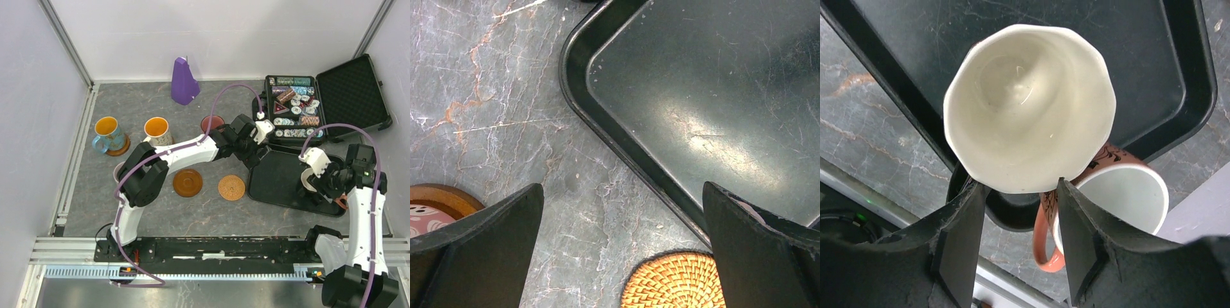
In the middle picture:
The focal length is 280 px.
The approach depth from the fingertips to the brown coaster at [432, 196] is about 24 mm.
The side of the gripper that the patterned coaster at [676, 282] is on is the right.
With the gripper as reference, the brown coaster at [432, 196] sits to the left.
